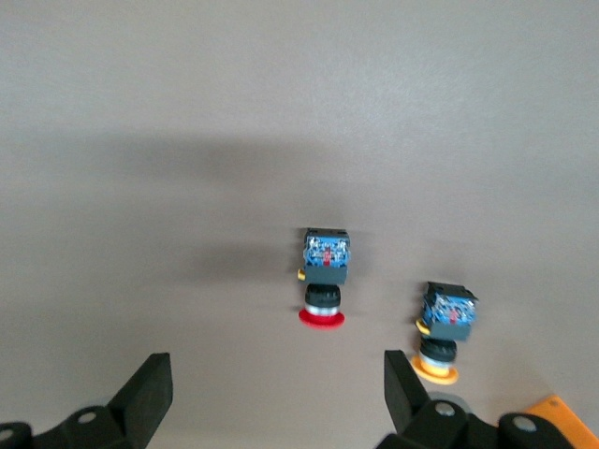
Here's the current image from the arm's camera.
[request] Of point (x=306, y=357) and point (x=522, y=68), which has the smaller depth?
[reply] Point (x=522, y=68)
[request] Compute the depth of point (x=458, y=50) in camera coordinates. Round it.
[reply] Around 0.26 m
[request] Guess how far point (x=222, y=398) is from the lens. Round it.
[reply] Around 0.34 m
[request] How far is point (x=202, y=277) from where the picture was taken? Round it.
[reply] Around 0.31 m
